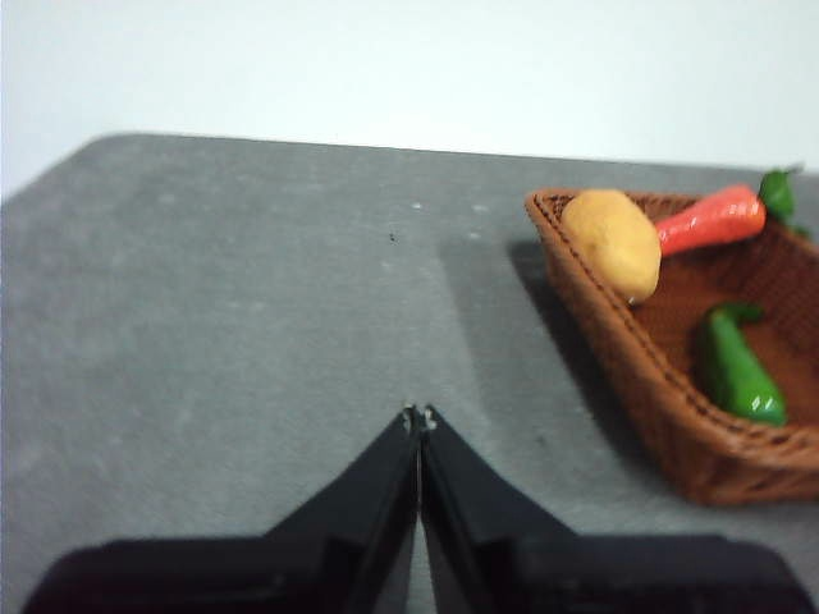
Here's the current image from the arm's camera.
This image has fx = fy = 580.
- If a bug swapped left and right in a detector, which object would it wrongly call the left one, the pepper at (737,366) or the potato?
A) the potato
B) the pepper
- B
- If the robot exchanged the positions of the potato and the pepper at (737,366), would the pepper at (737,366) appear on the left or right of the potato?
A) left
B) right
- A
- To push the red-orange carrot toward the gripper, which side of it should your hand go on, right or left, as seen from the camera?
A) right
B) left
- A
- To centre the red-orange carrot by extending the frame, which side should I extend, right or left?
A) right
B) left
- A
